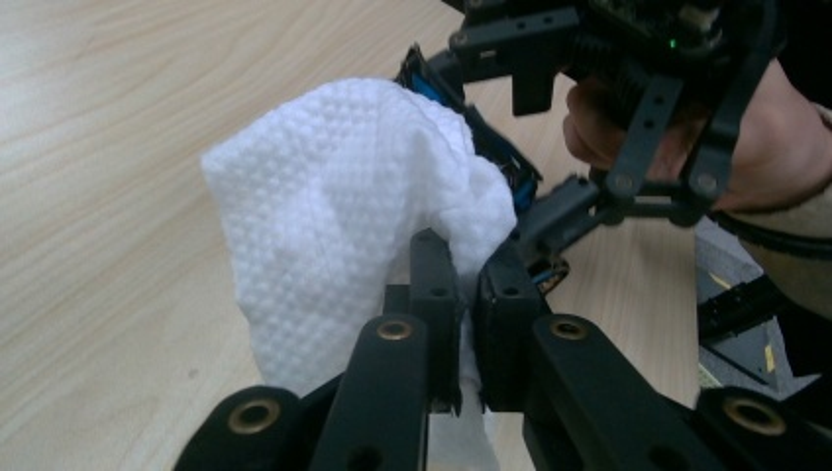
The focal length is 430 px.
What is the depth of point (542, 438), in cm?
7.1
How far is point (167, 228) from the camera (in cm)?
19.7
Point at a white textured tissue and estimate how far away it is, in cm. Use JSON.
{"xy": [354, 169], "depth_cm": 10.1}
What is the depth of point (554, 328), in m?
0.068
